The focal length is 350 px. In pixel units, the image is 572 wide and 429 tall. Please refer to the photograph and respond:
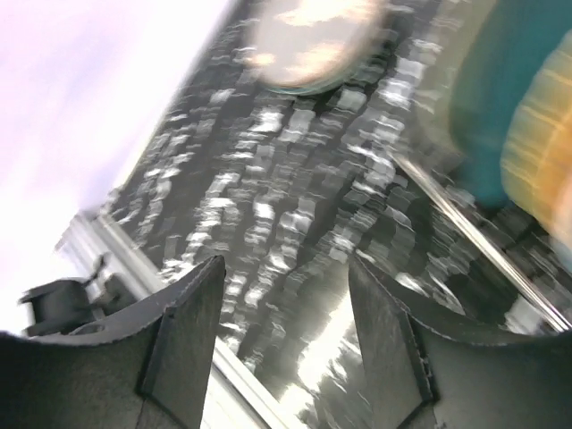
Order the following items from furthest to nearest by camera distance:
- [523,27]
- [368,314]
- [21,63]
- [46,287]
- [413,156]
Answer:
[21,63] > [46,287] > [413,156] > [523,27] > [368,314]

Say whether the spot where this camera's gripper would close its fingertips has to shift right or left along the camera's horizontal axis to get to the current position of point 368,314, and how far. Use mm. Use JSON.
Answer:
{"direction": "right", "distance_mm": 28}

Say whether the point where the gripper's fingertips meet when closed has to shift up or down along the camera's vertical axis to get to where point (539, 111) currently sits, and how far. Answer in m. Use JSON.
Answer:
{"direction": "up", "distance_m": 0.086}

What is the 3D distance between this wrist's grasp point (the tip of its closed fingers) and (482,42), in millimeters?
185

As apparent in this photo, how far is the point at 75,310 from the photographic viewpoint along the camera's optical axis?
42.9cm

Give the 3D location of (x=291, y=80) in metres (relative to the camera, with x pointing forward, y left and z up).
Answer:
(0.477, -0.003, 0.188)

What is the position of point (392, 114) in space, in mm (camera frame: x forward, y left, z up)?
(430, -127, 128)

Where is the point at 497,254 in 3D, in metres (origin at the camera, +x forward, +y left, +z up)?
(0.335, -0.200, -0.035)

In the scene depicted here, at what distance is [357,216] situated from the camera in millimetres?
415

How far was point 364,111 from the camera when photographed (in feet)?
1.481

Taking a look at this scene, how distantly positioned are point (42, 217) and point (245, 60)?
0.491 m

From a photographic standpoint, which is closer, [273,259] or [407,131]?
[407,131]

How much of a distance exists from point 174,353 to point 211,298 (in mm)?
40

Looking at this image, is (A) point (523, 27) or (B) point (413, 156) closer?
(A) point (523, 27)

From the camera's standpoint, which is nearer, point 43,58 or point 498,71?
point 498,71

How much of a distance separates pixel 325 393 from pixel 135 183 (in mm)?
496

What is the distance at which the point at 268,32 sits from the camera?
1.734 feet

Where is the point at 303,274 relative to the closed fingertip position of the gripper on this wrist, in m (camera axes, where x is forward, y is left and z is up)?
(0.280, -0.019, -0.050)

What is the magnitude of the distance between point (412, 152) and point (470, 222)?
0.343ft

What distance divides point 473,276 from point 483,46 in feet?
0.705

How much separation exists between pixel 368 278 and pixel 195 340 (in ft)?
0.189

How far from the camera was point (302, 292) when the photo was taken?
1.390 feet

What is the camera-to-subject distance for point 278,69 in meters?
0.502

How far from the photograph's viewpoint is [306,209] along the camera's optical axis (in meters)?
0.453

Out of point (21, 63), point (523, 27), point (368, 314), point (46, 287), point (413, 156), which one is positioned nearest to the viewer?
point (368, 314)

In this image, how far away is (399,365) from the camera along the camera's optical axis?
0.083 m

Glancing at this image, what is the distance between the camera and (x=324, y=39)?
47.3 cm
